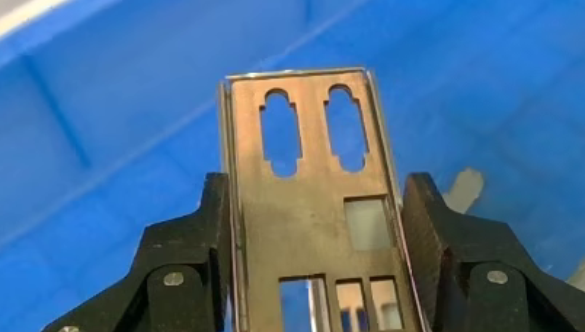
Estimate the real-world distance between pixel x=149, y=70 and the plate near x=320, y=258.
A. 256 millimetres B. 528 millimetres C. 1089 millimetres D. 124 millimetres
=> D
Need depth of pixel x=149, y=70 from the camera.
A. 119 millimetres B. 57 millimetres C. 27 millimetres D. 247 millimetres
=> D
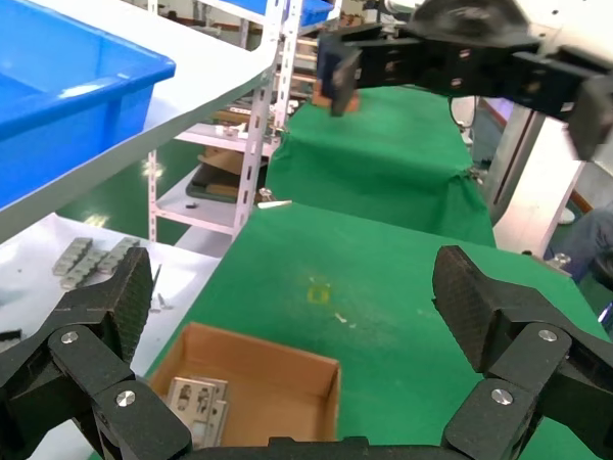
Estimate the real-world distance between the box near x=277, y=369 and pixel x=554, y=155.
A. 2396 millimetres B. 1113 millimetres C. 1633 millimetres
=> C
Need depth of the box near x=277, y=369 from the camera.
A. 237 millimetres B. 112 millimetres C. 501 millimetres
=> C
